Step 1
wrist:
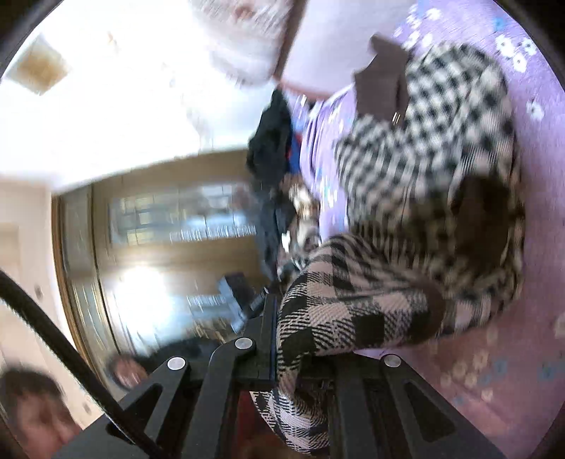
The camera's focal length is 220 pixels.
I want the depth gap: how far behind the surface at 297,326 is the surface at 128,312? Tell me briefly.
About 47.6 inches further away.

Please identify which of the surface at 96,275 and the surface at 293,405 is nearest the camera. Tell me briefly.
Should be the surface at 293,405.

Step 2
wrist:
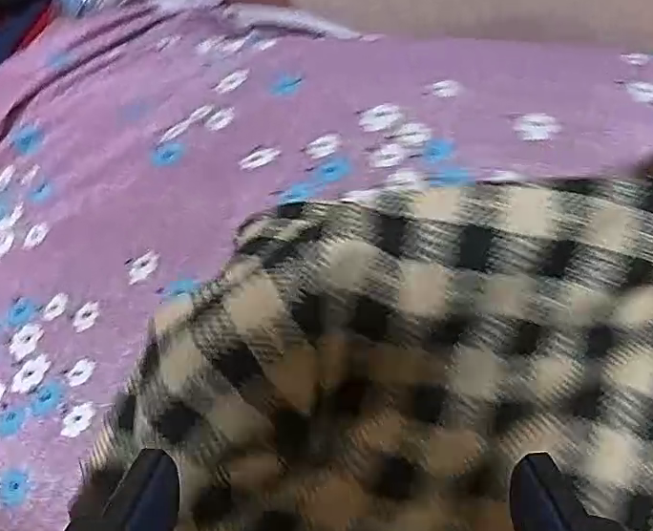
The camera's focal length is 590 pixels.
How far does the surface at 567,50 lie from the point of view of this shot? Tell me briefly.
The depth is 15.6 inches.

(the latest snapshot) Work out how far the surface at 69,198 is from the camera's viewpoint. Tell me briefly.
16.3 inches from the camera.

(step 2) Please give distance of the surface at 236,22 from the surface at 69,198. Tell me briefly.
Around 9.2 inches.

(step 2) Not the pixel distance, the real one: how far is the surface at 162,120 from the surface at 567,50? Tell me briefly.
Roughly 12.6 inches in a straight line.

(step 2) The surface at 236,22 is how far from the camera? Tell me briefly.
Roughly 20.5 inches.

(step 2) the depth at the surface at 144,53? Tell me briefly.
Around 19.8 inches.

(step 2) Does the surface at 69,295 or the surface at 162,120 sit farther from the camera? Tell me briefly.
The surface at 162,120, by depth.

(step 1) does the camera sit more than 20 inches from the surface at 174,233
yep

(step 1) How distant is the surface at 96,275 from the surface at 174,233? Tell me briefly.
Looks like 32.0 inches.

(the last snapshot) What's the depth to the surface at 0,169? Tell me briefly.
Somewhere near 18.0 inches.

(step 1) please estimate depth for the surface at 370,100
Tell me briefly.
Roughly 10.8 inches.

